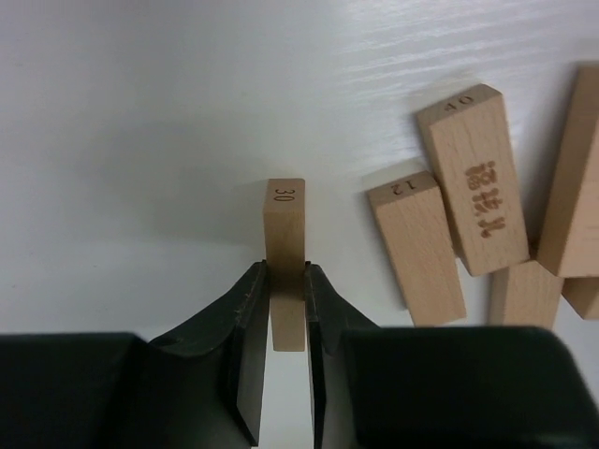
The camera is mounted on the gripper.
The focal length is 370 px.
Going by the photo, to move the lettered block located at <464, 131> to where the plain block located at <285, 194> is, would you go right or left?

Left

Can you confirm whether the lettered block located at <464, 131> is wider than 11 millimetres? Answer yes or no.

Yes

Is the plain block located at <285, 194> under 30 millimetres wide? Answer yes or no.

Yes

